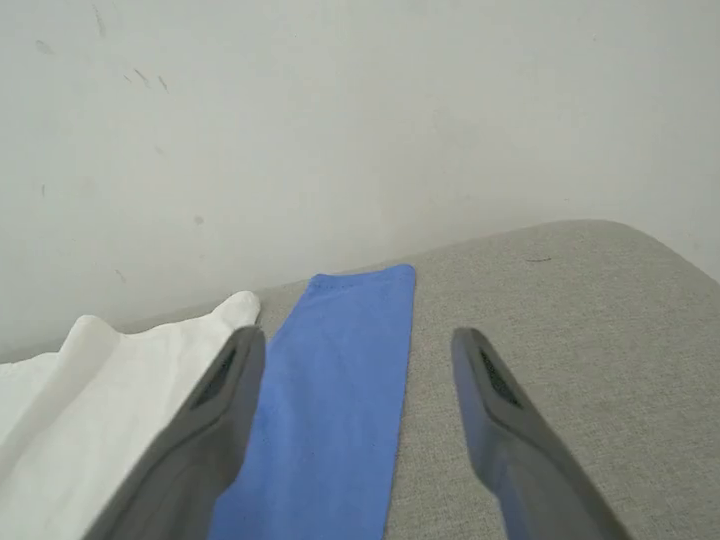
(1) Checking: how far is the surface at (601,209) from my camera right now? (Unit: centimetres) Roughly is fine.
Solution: Roughly 61 centimetres from the viewpoint.
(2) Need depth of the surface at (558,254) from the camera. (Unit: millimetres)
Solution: The camera is 427 millimetres from the surface at (558,254).
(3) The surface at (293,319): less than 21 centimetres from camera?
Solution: No
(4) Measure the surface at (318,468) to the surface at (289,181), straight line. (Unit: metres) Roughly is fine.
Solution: They're about 0.37 metres apart.
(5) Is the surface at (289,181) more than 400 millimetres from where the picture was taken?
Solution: Yes
